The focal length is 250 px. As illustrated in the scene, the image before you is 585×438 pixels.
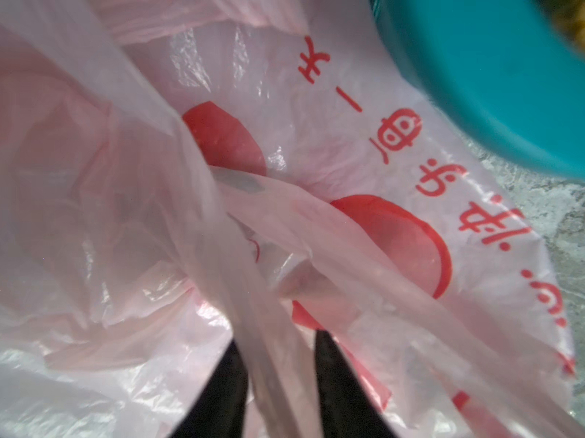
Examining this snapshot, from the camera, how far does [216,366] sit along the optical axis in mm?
73

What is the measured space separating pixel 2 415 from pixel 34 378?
1.7 centimetres

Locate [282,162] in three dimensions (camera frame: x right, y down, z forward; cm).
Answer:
(-0.6, -2.7, 12.5)

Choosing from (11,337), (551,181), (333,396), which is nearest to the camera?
(333,396)

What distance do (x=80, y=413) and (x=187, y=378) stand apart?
0.05m

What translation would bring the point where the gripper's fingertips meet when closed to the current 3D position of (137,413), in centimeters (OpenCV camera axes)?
(-7.2, 4.3, 2.4)

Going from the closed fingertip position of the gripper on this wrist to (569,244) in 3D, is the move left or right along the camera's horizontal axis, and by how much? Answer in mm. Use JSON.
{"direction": "right", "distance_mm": 173}

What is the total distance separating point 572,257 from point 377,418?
18.6 cm

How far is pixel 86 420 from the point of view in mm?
115

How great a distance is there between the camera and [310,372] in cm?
7.8

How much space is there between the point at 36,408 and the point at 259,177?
141 mm

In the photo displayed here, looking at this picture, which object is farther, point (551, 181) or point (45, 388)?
point (551, 181)

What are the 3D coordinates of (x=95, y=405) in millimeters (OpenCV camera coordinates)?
(-94, 83, 117)

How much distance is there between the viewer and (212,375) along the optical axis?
70 millimetres

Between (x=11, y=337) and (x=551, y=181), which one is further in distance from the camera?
(x=551, y=181)

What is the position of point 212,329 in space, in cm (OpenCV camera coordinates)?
(-4.4, 5.6, 13.5)

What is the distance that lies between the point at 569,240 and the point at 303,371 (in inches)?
7.30

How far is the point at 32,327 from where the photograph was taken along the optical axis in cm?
10.2

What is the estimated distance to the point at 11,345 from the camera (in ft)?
0.33

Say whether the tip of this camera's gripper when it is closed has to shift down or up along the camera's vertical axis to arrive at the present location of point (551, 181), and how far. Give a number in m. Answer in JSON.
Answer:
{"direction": "up", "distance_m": 0.067}

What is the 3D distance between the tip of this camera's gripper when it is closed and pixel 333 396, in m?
0.04

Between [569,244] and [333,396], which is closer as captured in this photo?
[333,396]

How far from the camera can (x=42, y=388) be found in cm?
11.0

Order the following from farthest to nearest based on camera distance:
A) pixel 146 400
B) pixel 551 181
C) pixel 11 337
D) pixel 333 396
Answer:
pixel 551 181, pixel 146 400, pixel 11 337, pixel 333 396

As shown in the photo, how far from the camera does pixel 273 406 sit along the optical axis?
65 mm

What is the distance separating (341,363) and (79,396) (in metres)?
0.13

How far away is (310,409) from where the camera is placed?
65 mm
